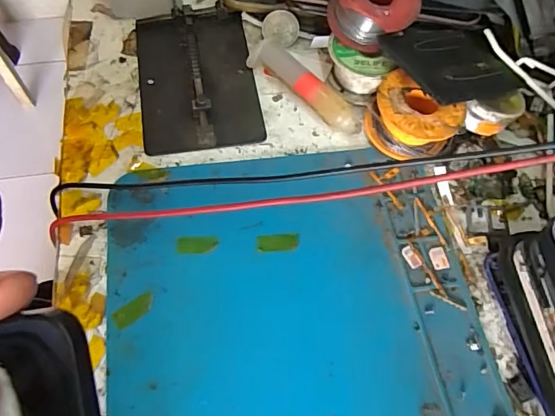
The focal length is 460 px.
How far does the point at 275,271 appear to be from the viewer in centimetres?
26.6

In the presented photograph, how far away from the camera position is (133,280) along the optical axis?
0.254 meters

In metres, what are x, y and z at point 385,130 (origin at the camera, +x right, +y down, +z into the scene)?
(0.068, -0.051, 0.303)

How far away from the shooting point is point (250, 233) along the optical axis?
27.3cm

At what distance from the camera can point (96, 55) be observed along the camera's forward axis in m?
0.316

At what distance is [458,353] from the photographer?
26.0 centimetres

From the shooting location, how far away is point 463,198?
297mm

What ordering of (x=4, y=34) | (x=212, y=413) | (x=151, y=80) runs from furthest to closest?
(x=4, y=34) > (x=151, y=80) > (x=212, y=413)

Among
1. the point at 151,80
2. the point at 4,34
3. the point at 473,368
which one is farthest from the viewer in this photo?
the point at 4,34

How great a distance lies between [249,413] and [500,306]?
149 mm

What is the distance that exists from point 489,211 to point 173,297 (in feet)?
0.644

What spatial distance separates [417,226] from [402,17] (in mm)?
128

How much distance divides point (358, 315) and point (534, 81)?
193mm

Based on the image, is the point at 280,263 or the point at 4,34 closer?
the point at 280,263

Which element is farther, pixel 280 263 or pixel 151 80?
pixel 151 80

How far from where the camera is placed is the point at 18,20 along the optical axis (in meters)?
1.503

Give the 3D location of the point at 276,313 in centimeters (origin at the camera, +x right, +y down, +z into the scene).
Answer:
(-0.1, 5.7, 25.8)

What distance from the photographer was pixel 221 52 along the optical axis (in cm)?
32.6

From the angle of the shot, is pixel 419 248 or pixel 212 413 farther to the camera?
pixel 419 248

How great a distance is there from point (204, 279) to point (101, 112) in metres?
0.135

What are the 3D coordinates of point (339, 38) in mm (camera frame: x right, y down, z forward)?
(41, -114, 307)

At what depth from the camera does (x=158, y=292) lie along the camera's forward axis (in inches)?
10.00

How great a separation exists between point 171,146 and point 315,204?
0.098 metres
